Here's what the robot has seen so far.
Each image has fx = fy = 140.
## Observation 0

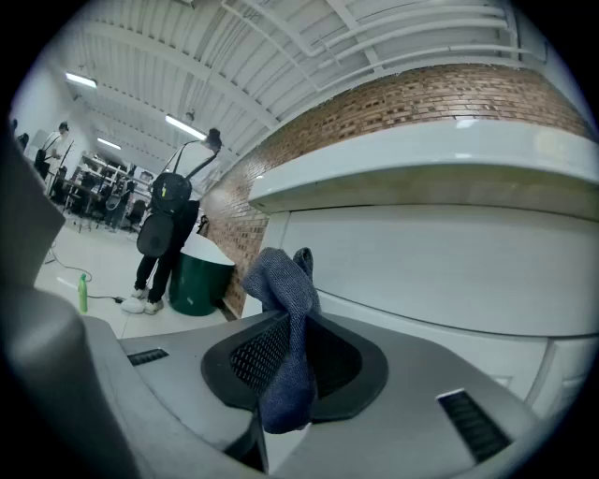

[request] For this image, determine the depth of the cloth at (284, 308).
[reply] Roughly 0.102 m
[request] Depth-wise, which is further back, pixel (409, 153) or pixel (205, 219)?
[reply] Pixel (205, 219)
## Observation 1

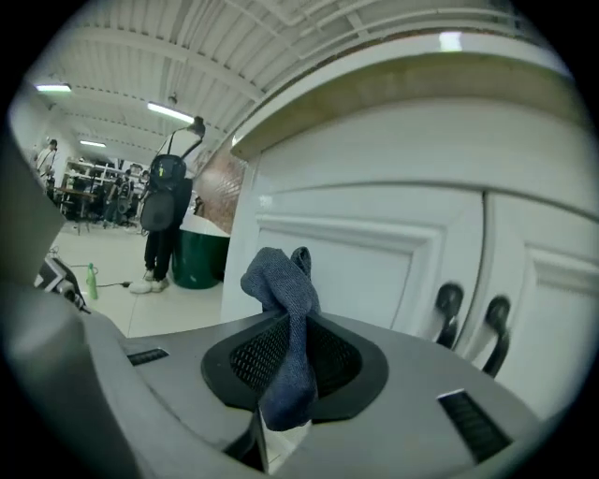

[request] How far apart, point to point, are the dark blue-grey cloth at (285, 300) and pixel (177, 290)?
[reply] Roughly 1.374 m
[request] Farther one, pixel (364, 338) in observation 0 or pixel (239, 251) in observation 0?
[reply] Pixel (239, 251) in observation 0
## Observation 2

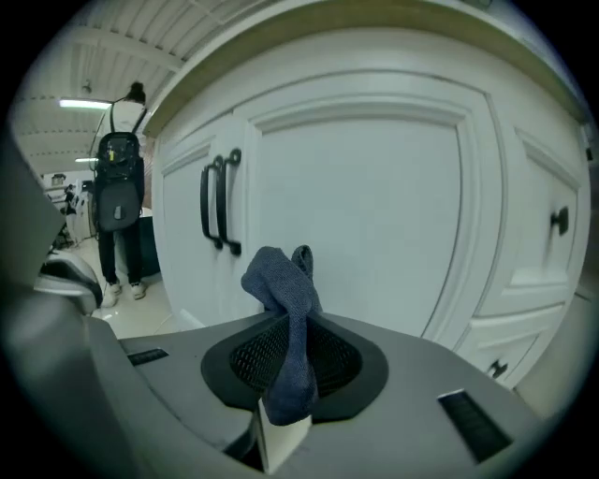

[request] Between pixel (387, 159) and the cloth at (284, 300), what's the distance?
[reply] Roughly 0.136 m
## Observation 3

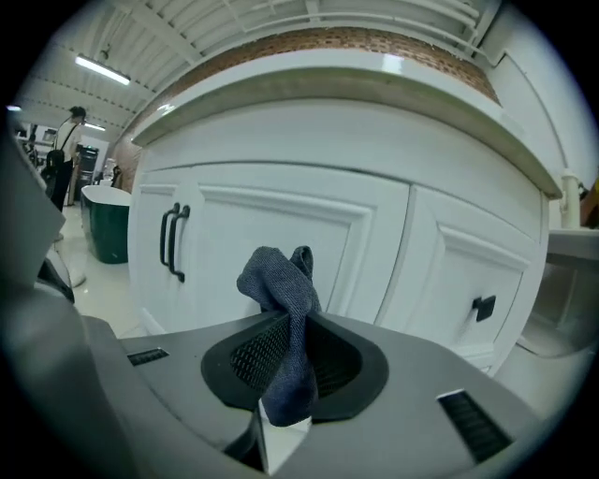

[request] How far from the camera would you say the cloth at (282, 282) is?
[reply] Roughly 0.104 m
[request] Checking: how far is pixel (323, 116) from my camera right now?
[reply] Roughly 0.126 m
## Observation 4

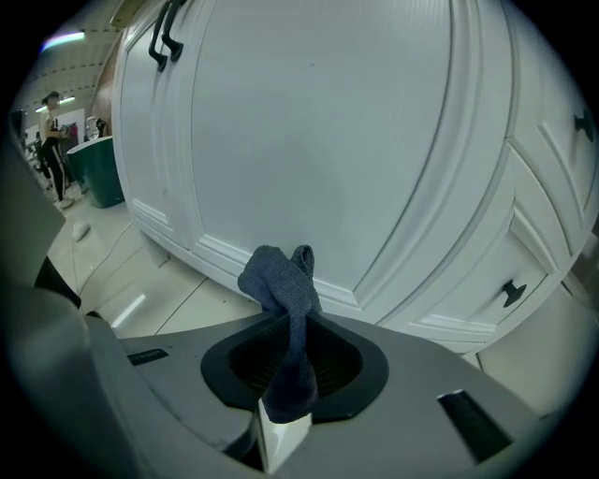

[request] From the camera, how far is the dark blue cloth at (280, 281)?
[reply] Roughly 0.104 m
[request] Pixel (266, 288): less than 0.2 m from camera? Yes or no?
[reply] Yes
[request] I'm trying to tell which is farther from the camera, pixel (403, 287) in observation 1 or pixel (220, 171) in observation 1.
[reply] Pixel (220, 171) in observation 1
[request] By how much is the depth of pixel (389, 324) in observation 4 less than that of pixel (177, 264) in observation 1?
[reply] 0.824 m
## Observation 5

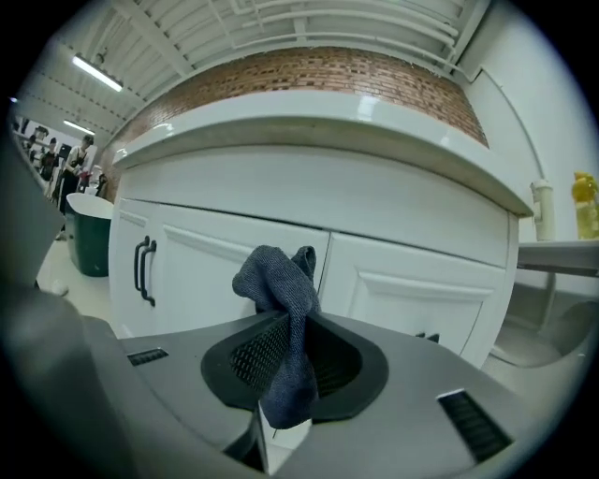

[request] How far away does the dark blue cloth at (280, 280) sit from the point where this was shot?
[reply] Roughly 0.103 m
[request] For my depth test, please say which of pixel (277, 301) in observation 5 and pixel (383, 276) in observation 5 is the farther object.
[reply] Pixel (383, 276) in observation 5
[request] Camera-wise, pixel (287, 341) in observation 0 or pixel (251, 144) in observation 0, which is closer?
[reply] Pixel (287, 341) in observation 0
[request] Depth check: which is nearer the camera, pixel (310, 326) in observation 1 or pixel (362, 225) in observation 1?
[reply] Pixel (310, 326) in observation 1
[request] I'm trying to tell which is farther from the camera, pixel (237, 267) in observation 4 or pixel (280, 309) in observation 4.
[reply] Pixel (237, 267) in observation 4
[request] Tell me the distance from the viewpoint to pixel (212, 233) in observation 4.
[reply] Roughly 0.159 m
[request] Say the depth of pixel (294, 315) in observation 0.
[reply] Roughly 0.096 m
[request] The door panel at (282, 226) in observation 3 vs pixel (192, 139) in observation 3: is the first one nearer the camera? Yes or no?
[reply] Yes
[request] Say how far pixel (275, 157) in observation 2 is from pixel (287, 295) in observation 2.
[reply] Roughly 0.128 m
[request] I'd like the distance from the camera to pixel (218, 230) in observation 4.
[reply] Roughly 0.153 m
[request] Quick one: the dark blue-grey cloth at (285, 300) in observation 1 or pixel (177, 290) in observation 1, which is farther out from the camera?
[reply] Pixel (177, 290) in observation 1
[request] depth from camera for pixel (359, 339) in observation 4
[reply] Roughly 0.062 m
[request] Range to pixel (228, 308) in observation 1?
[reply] Roughly 0.249 m
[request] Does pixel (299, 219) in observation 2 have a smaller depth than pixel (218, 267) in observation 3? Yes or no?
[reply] Yes
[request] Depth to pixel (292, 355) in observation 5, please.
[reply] Roughly 0.092 m
